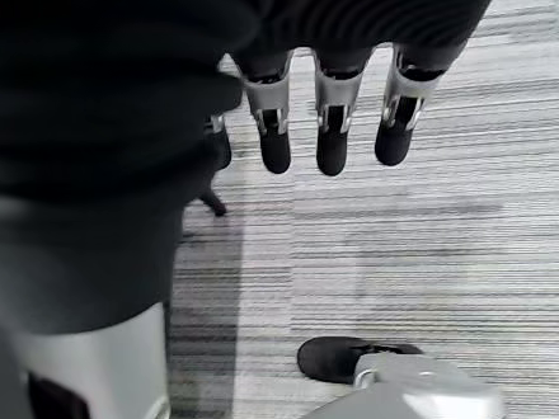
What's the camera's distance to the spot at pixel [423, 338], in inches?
21 in
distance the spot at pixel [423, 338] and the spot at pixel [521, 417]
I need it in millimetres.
153 mm
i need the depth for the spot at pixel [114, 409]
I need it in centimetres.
7 cm
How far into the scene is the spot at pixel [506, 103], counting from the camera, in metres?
0.64 m
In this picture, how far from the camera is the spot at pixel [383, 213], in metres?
0.61 m
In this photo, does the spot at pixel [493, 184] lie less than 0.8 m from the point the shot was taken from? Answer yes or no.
yes
